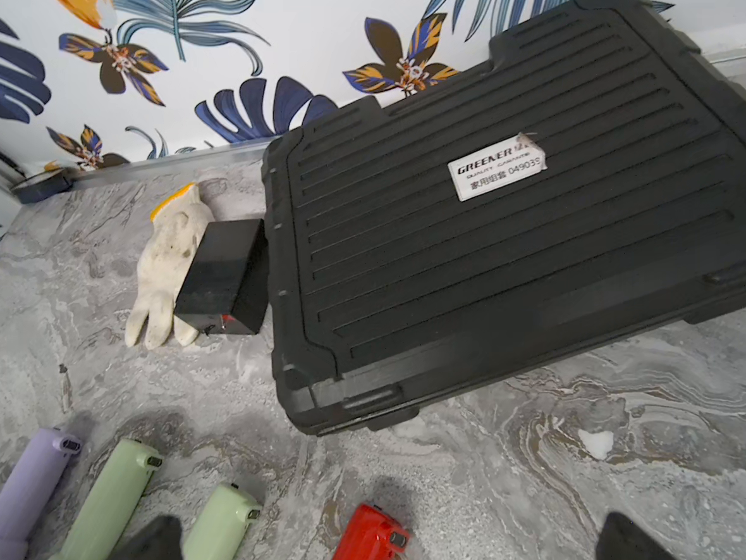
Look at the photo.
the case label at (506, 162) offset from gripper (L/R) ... Right: 8.2 centimeters.
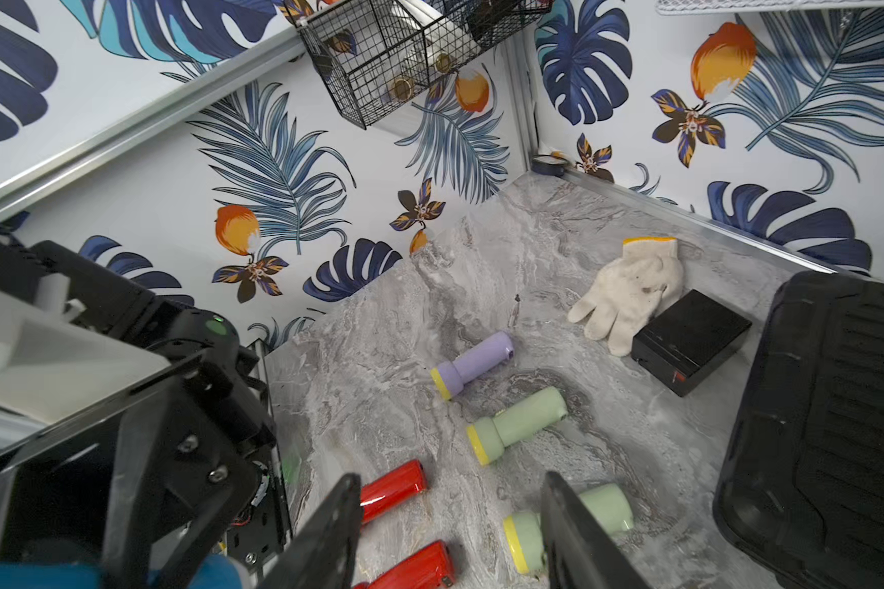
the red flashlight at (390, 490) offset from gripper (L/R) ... Left: 7.4 centimeters.
